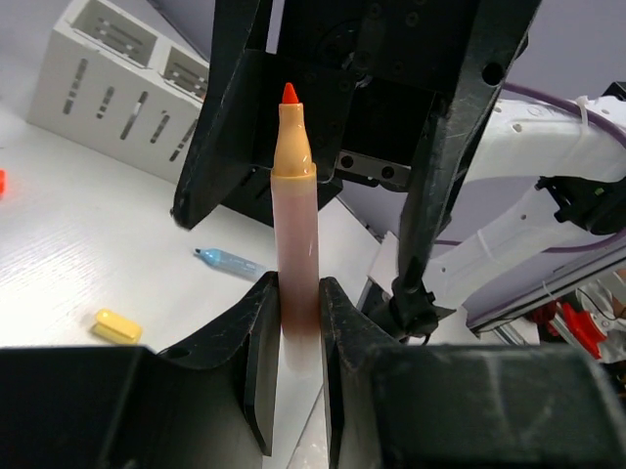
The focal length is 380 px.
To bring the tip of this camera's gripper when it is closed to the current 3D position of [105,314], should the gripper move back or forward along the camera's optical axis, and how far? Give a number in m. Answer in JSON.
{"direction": "forward", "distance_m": 0.208}

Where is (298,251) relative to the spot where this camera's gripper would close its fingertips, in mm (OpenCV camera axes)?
(0, -12, -24)

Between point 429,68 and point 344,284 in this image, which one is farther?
point 344,284

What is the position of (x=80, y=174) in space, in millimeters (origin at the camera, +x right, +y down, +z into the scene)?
(-272, -76, 439)

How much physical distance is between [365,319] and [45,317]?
13.97 inches

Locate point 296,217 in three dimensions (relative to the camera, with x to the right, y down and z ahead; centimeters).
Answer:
(-0.6, -0.7, 12.0)

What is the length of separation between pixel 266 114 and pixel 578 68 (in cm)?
62.5

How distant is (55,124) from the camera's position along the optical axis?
436 millimetres

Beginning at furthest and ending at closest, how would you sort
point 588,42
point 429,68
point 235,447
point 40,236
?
1. point 588,42
2. point 40,236
3. point 429,68
4. point 235,447

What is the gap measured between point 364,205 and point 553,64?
0.418 metres

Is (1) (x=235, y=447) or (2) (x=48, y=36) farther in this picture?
(2) (x=48, y=36)

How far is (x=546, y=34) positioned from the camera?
57.9 centimetres

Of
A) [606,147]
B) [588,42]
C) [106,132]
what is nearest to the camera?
[606,147]

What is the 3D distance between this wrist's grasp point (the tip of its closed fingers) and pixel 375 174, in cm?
6.6

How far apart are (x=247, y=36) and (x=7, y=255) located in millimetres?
344

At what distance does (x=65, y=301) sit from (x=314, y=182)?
1.119 feet

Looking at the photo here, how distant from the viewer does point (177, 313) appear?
424mm

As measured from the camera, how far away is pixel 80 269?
1.250 ft

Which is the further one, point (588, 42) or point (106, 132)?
point (588, 42)

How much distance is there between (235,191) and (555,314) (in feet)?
3.793

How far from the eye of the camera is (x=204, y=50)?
2.669 ft

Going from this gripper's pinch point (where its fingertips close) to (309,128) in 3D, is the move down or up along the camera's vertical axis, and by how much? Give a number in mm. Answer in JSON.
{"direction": "up", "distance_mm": 67}

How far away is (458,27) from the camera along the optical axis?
135mm

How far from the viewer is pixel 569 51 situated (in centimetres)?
57.8

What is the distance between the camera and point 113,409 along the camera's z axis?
31mm

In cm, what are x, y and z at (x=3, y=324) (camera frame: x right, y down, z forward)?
(-26.0, 7.1, 31.5)

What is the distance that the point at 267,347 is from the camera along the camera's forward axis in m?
0.078
